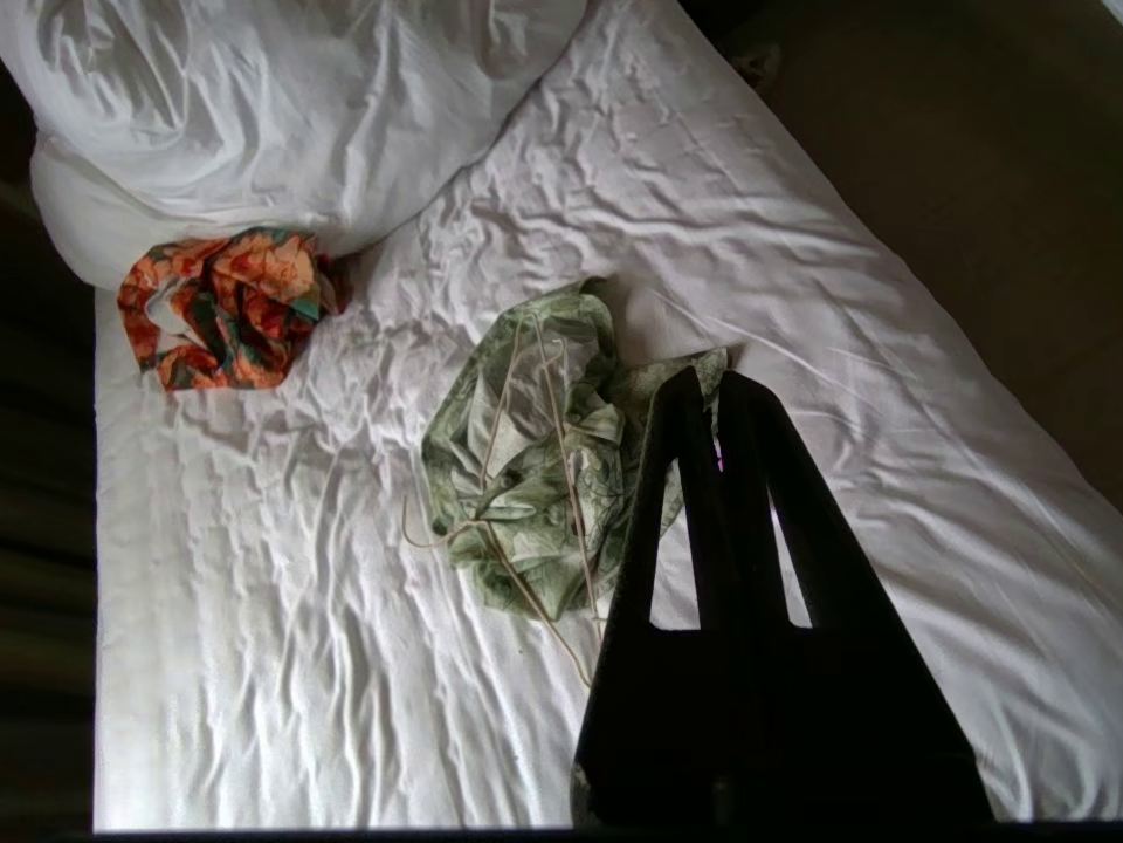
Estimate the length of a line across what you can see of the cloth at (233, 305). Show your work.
True size ≈ 22.5 cm
Edge pixels: (222, 239), (248, 388)
Size in the image = √((248 − 222)² + (388 − 239)²) = 151 px
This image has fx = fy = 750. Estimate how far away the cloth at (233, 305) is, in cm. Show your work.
Distance = focal length × true size ÷ size in the image = 750 × 22.5 ÷ 151 = 111.8 cm
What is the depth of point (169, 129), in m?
1.017
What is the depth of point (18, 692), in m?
1.572
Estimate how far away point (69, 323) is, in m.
1.977
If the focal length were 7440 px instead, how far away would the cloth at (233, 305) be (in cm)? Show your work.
Distance = focal length × true size ÷ size in the image = 7440 × 22.5 ÷ 151 = 1108.6 cm
